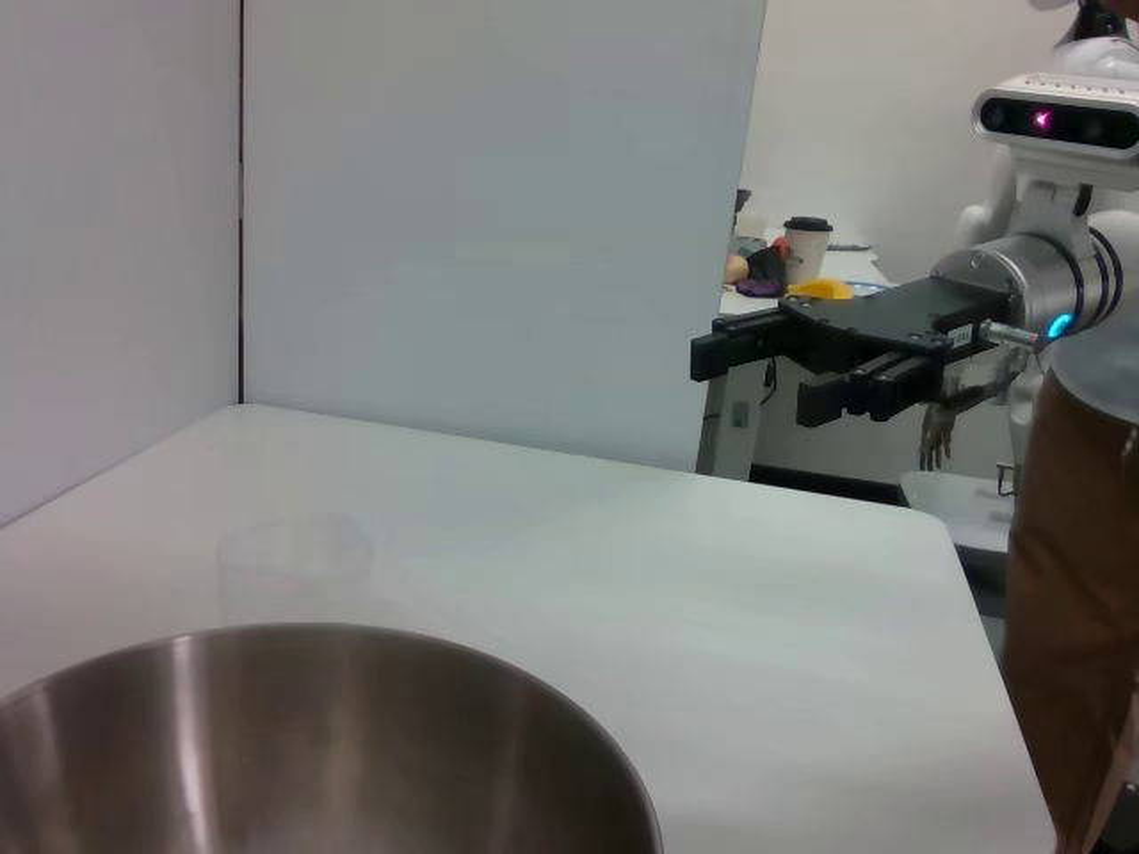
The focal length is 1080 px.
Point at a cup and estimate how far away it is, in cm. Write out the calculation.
Position in the image: (808, 235)
Opposite edges: (808, 217), (808, 280)
Apparent size = 280 - 217 = 63 px
True size ≈ 11.0 cm
Depth = focal length × true size / apparent size = 1080 × 11.0 / 63 = 188.6 cm
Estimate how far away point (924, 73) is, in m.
2.350
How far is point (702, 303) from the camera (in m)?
0.850
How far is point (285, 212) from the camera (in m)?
0.890
